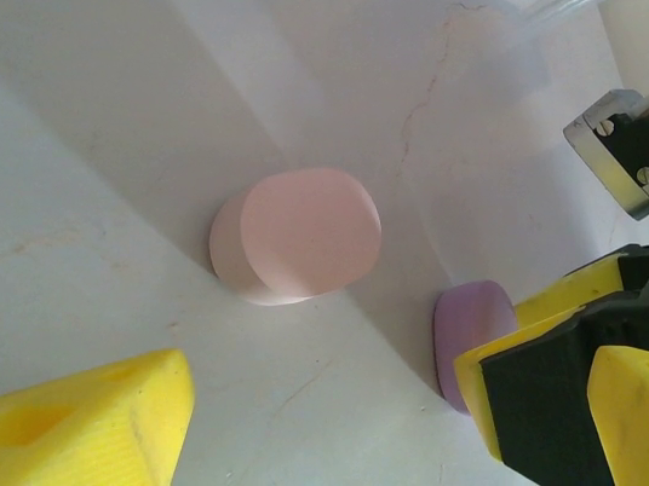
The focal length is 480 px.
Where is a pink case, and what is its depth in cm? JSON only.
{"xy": [303, 236], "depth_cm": 14.5}
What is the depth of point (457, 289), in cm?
22.6
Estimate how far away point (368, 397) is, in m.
0.180
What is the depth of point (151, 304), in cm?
13.2
